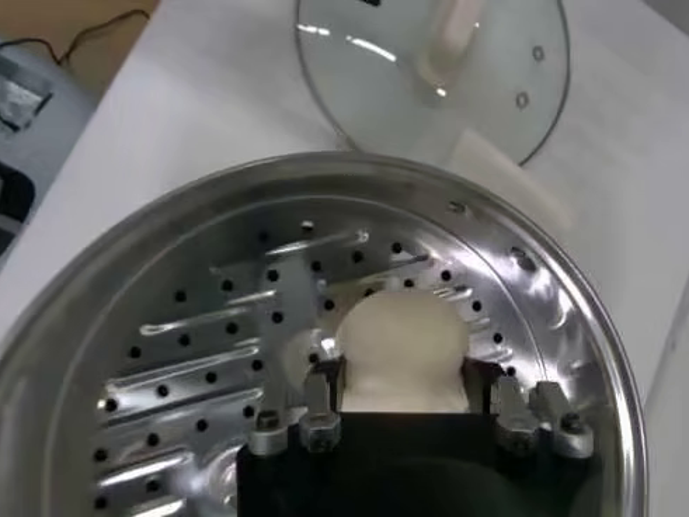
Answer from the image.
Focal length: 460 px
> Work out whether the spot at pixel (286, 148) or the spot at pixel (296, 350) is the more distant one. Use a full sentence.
For the spot at pixel (286, 148) versus the spot at pixel (296, 350), the deeper object is the spot at pixel (286, 148).
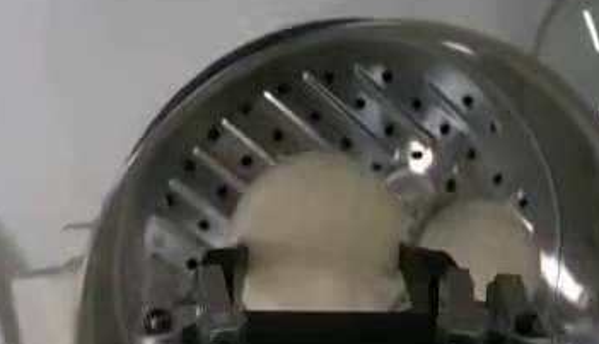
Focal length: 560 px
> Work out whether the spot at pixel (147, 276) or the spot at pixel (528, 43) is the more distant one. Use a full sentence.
For the spot at pixel (147, 276) versus the spot at pixel (528, 43), the deeper object is the spot at pixel (528, 43).
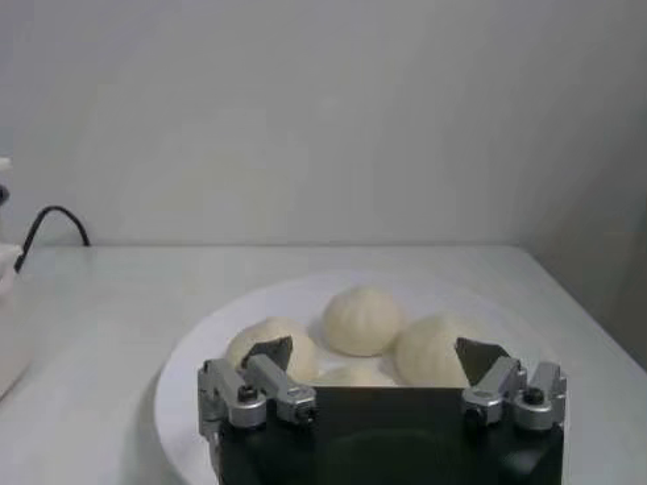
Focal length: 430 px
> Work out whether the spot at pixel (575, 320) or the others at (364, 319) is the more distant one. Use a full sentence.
For the spot at pixel (575, 320) versus the others at (364, 319), the deeper object is the spot at pixel (575, 320).
